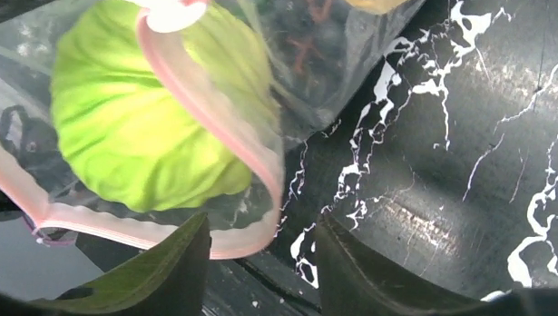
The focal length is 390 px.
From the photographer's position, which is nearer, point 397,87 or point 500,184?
point 500,184

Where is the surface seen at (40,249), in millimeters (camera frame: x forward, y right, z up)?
(524, -329, -126)

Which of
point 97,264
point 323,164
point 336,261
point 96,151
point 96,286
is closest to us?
point 96,286

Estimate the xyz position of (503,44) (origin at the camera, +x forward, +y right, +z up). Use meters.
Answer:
(0.273, 0.153, 0.078)

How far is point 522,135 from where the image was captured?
0.888 feet

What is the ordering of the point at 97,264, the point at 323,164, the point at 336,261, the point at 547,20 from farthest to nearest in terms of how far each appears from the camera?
the point at 97,264 > the point at 323,164 > the point at 547,20 > the point at 336,261

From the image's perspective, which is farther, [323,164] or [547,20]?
[323,164]

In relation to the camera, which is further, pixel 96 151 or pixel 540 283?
pixel 540 283

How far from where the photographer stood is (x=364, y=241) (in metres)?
0.323

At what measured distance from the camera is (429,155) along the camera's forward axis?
298mm

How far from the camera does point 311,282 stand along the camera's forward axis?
345 mm

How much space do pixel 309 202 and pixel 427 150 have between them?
0.347 ft

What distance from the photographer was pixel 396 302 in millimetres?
65

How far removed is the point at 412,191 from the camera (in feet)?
0.998

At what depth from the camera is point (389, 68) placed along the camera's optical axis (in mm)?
307

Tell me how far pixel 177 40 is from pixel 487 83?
0.234 m

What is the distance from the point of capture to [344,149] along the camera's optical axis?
327 millimetres

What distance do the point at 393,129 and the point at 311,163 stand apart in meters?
0.074

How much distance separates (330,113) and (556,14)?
0.161m

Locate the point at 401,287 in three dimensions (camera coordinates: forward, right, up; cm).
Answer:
(7.9, 2.5, -2.6)

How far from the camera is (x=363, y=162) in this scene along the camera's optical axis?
320 mm

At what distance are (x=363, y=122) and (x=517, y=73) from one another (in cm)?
10.9

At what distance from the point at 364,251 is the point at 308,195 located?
0.241 metres
